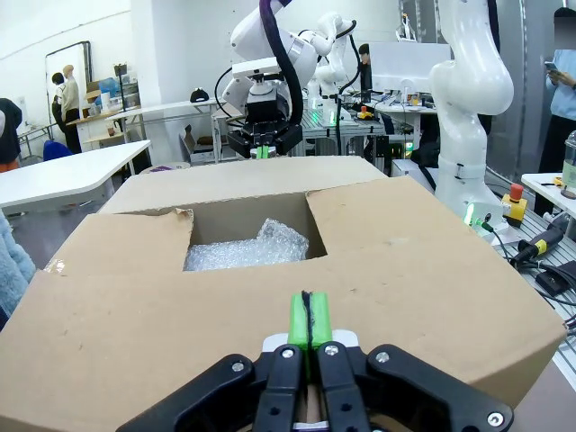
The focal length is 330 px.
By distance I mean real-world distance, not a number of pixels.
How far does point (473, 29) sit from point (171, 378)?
0.68 m

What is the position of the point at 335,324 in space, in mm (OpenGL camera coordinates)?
(26, -54, -163)

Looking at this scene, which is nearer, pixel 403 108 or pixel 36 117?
pixel 403 108

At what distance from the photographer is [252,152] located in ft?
1.58

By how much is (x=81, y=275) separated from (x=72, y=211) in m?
3.56

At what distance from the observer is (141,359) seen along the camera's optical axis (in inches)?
5.58

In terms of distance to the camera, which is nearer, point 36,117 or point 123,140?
point 123,140

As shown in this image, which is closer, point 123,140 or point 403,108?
point 403,108

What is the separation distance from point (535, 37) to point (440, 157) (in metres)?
3.08

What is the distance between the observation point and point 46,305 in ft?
0.57

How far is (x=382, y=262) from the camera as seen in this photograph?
0.20m

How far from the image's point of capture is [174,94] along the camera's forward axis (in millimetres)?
3557

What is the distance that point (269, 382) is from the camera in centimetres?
9.1

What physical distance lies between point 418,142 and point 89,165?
219.6cm

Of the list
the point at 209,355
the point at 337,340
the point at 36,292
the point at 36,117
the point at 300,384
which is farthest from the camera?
the point at 36,117

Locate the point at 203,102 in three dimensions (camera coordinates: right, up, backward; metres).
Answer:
(-0.745, 1.068, -2.753)

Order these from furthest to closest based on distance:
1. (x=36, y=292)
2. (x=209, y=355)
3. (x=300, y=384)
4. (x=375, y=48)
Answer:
(x=375, y=48), (x=36, y=292), (x=209, y=355), (x=300, y=384)

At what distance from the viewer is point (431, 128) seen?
2.32m

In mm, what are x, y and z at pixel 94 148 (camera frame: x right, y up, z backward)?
(-2485, 923, -3639)

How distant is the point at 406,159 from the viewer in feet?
7.16

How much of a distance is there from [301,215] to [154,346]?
8.94 inches

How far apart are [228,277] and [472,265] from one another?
0.521 feet

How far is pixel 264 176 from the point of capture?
0.38m
